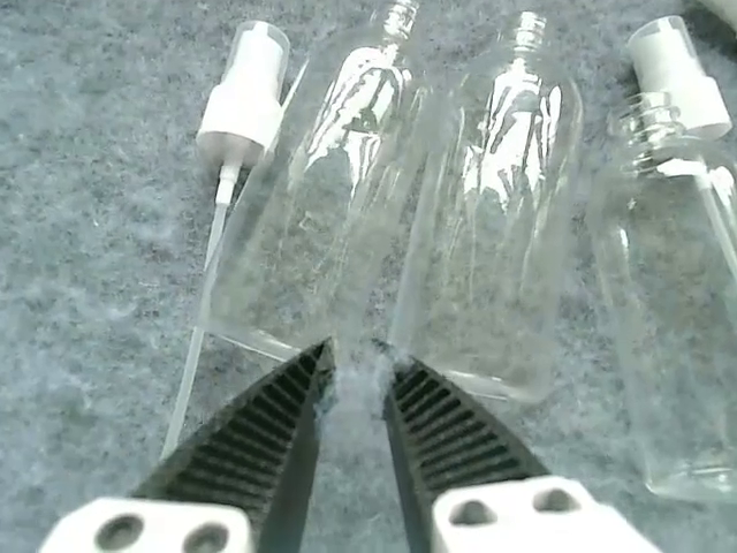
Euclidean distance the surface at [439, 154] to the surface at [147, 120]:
3.7 inches
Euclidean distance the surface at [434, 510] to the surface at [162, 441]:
3.9 inches
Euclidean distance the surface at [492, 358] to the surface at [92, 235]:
5.0 inches
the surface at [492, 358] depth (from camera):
6.1 inches
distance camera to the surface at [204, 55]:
6.9 inches
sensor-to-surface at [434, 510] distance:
3.0 inches
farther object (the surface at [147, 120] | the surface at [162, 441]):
the surface at [147, 120]
